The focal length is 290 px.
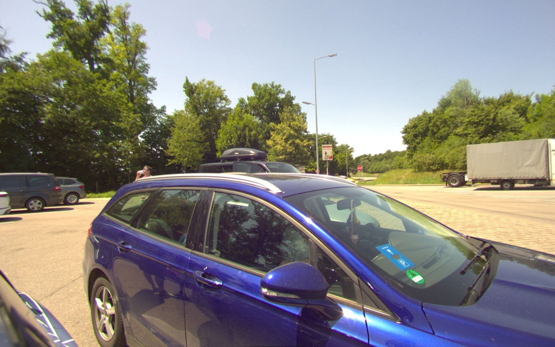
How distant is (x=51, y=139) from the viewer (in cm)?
2375

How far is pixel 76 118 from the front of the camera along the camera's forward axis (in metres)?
27.3

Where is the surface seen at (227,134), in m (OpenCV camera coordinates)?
(-5.57, -4.47, 35.15)

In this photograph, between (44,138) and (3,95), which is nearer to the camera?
(3,95)

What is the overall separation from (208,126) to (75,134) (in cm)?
2468

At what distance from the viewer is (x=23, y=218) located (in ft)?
35.6

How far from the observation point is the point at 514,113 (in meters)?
35.6

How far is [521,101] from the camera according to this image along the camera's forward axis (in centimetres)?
3877

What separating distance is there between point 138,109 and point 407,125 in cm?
4203

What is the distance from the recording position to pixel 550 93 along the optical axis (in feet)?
116

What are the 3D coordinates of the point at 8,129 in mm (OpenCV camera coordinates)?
(-19230, -3040, 20930)

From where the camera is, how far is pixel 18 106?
2243 cm

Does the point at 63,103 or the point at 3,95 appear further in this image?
the point at 63,103

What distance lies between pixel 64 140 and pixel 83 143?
2.50 metres

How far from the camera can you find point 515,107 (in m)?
38.6

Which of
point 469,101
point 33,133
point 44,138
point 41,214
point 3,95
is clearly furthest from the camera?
point 469,101

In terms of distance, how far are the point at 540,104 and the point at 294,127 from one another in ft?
111

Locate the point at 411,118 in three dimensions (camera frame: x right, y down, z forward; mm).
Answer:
(24205, -9073, 50337)

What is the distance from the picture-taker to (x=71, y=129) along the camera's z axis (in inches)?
1133

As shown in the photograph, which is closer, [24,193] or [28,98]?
[24,193]

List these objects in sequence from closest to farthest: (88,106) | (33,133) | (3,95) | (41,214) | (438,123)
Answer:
(41,214) < (3,95) < (33,133) < (88,106) < (438,123)

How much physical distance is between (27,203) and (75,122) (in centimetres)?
1553

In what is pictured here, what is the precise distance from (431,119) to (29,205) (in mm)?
50904
